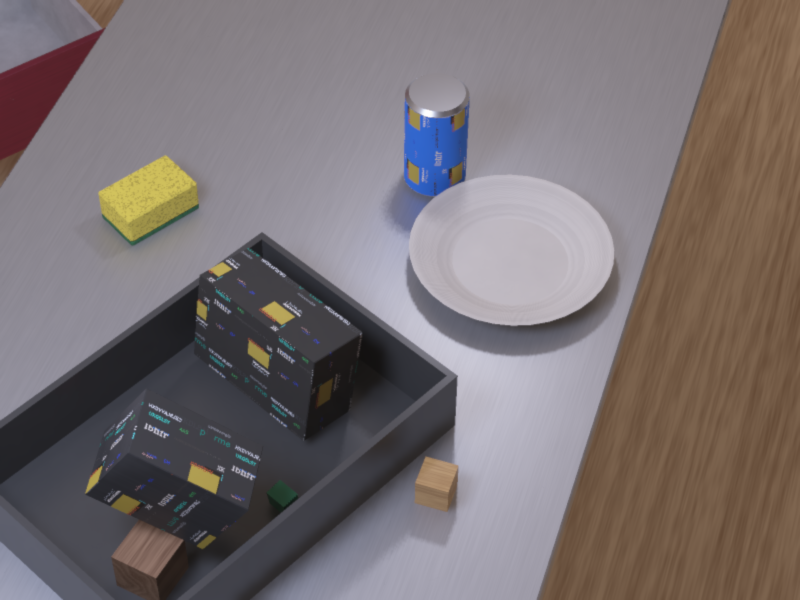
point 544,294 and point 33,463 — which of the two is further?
point 544,294

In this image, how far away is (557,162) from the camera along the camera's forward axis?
6.417 feet

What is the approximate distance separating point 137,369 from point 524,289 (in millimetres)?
395

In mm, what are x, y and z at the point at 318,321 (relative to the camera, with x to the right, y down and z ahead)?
(-75, 20, 1665)

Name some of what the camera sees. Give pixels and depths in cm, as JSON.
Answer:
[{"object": "cube", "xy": [149, 562], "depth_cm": 156.1}, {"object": "sponge", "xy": [149, 200], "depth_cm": 186.0}]

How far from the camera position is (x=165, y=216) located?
6.154 ft

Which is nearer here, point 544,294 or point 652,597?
point 544,294

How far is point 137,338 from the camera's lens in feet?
5.602

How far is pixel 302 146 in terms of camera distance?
196.9cm

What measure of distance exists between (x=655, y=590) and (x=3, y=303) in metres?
0.961

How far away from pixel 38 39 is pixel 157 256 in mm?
1009

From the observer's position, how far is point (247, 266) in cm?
170.9

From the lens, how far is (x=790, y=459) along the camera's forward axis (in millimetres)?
2470

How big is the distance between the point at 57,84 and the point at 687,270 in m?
0.955

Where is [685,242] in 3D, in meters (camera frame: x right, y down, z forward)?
(0.429, -0.086, 2.733)

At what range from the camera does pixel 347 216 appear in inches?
74.83

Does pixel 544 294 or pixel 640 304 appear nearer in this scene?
pixel 544 294

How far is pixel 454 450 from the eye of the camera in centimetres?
170.2
